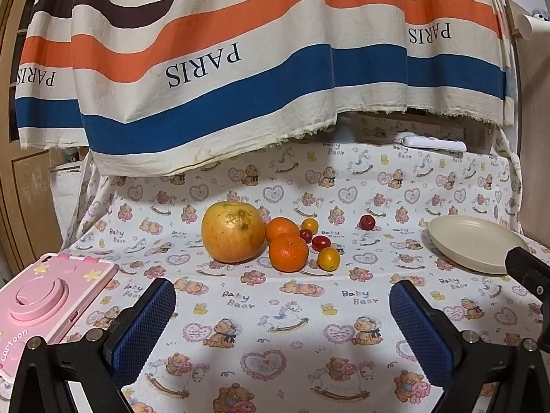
The width across the large yellow fruit works out to 3.2 inches.
Straight-line distance, the cream plate seen at (476, 243) to the large yellow fruit seen at (232, 226): 15.4 inches.
Relative to the camera, the striped cloth sits at a depth of 11.9 inches.
Relative to the camera, the cream plate sits at a depth of 13.1 inches.
